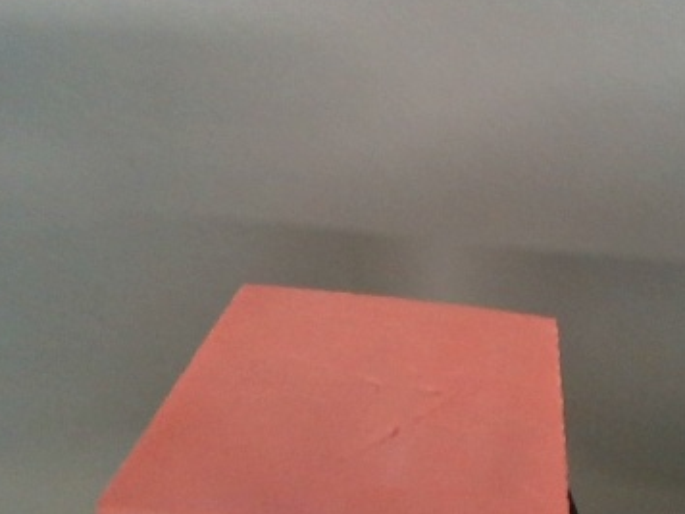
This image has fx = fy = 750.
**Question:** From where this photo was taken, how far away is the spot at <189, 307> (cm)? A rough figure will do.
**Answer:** Roughly 25 centimeters

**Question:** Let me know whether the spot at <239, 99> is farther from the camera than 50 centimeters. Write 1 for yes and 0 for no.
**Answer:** 0

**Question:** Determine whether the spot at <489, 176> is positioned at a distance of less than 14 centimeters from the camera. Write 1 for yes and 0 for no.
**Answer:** 0

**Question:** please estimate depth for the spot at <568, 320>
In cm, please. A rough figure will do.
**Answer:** Roughly 23 centimeters

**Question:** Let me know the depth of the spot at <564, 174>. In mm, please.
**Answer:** Roughly 214 millimeters

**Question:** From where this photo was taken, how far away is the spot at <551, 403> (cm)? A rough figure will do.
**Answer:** Roughly 12 centimeters

